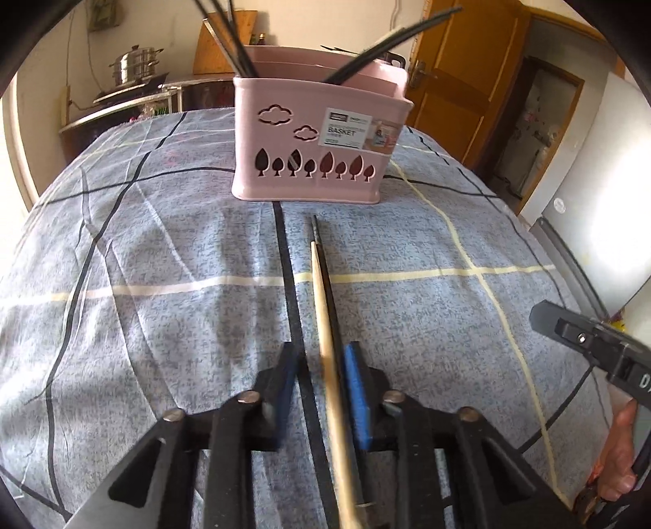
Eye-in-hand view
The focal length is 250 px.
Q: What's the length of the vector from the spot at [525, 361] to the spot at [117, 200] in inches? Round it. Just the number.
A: 16
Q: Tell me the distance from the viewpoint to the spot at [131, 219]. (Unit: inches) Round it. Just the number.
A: 7
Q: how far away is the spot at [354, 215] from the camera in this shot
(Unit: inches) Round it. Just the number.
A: 8
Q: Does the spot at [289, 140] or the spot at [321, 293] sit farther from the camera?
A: spot at [289, 140]
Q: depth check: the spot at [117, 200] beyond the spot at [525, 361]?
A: yes
